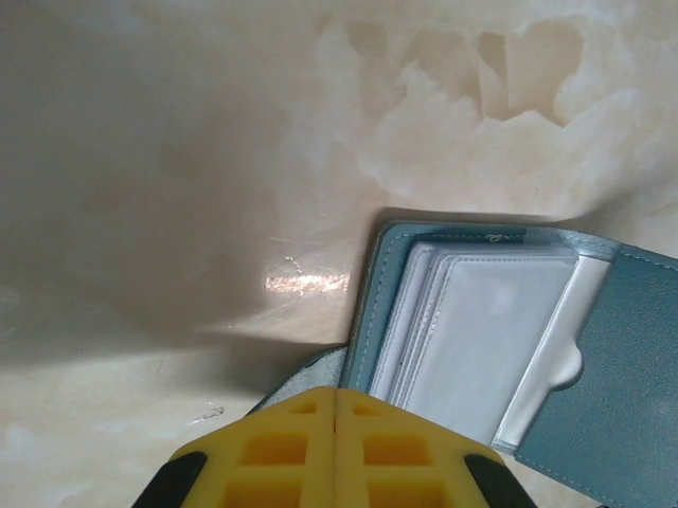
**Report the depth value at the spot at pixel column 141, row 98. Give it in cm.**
It's 7.6 cm away.

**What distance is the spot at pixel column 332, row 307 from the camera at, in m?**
It's about 0.118 m away.

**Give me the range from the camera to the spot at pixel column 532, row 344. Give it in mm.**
It's roughly 155 mm from the lens.

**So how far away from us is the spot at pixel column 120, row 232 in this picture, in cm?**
That's 8.4 cm.

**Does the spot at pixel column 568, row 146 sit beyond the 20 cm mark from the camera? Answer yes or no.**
no

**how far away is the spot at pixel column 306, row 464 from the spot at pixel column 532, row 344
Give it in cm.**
Straight line: 12.1 cm.

